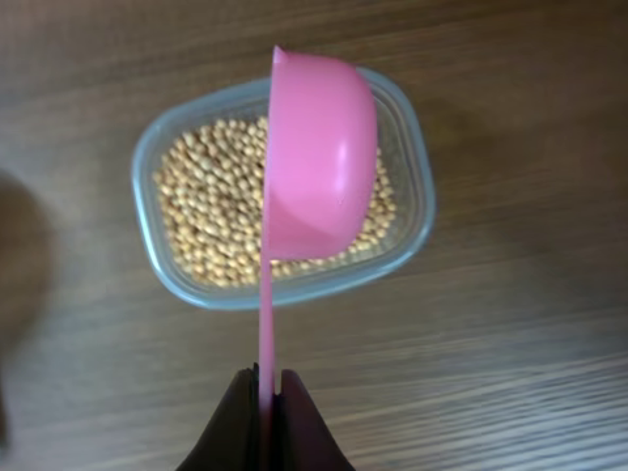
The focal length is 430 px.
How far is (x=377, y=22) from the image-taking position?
30.9cm

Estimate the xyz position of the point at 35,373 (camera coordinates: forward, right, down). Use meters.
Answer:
(0.285, -0.201, 0.100)

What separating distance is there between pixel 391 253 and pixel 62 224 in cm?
23.0

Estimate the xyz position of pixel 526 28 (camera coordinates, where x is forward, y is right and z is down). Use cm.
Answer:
(31.8, 15.0, -14.8)

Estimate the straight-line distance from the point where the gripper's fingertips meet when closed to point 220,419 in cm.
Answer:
2.6

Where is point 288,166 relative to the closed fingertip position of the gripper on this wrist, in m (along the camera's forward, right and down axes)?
(0.017, 0.004, -0.053)

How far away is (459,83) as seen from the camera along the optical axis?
31.3 centimetres

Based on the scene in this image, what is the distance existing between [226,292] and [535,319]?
22.2 cm

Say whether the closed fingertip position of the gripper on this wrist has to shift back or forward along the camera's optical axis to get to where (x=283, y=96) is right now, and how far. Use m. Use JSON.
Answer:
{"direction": "forward", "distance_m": 0.020}

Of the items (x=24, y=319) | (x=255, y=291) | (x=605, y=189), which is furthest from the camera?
(x=605, y=189)

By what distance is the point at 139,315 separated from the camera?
0.959 feet

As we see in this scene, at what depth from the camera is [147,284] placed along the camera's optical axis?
293 millimetres

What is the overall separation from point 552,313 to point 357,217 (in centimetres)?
25.6

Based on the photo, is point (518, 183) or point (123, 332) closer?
point (123, 332)

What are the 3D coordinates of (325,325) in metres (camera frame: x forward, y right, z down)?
(0.303, 0.007, 0.063)

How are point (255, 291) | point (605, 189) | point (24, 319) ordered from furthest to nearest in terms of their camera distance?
point (605, 189) → point (24, 319) → point (255, 291)

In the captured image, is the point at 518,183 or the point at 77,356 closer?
the point at 77,356

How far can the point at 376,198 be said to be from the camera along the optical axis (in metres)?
0.273

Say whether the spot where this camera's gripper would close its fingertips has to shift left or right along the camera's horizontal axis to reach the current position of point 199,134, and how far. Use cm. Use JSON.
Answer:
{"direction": "left", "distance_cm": 5.5}

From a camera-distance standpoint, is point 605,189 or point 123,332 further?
point 605,189

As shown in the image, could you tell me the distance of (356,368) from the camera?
0.305 meters

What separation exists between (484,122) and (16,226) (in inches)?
13.60

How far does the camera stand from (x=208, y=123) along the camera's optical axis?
0.236m

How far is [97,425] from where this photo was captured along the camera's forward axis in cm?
28.9

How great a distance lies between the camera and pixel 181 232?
0.232m

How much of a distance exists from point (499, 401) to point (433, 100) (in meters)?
0.218

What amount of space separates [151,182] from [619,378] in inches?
13.51
